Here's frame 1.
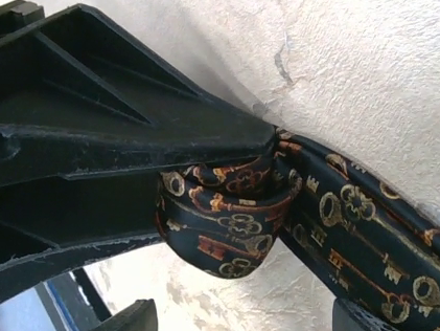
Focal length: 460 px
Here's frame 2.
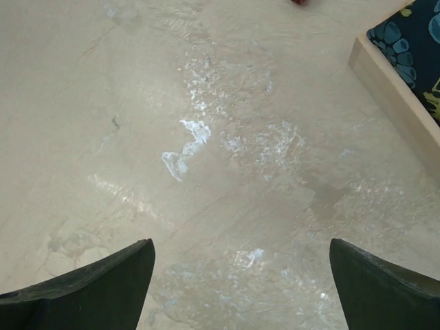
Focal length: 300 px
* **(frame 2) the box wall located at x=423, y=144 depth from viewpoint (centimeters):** 20
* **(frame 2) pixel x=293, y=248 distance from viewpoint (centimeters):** 26
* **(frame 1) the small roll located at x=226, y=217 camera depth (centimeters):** 14
